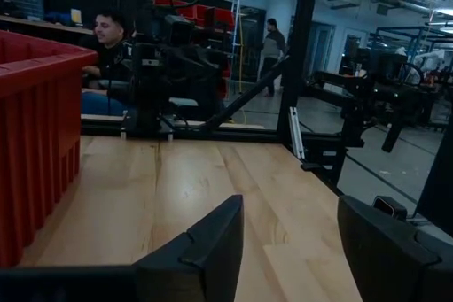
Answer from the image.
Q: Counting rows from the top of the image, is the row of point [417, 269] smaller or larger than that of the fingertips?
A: larger
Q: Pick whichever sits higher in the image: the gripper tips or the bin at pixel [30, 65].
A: the bin at pixel [30, 65]
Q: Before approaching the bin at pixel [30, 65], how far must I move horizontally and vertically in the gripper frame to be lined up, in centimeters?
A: left 21.6 cm, up 5.0 cm
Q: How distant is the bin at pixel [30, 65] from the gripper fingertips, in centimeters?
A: roughly 27.6 cm
